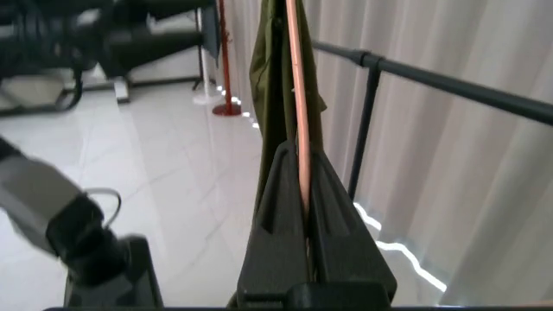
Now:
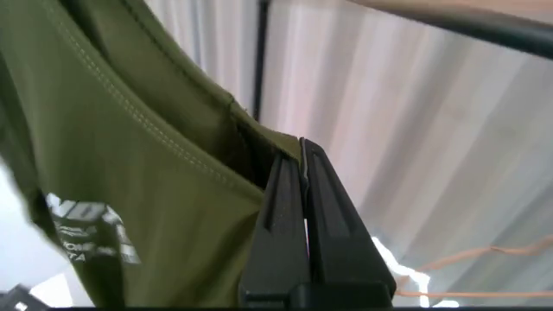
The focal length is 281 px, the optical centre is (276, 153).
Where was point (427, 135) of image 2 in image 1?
[536, 202]
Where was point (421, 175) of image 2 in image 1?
[531, 246]
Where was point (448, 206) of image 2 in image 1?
out of view
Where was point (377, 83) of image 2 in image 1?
[474, 145]
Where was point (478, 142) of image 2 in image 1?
out of view
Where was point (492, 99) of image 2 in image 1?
out of view
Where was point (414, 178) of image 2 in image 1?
[521, 248]
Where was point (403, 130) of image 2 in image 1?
[505, 195]
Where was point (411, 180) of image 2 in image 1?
[518, 251]
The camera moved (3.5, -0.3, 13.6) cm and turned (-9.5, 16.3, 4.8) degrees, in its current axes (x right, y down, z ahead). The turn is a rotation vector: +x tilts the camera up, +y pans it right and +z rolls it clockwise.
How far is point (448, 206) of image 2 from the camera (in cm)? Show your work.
Match in image 1: out of view, so can't triangulate
Estimated depth ≈ 100.3 cm
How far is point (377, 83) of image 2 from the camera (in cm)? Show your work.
Match in image 1: (474, 145)
Lens distortion: small
Corrected for the turn = (474, 145) rotated by (9.5, -16.3, -4.8) degrees = (372, 90)
Shift in y = 90 - 83 = 7 px, too small to triangulate
Estimated depth ≈ 105.1 cm
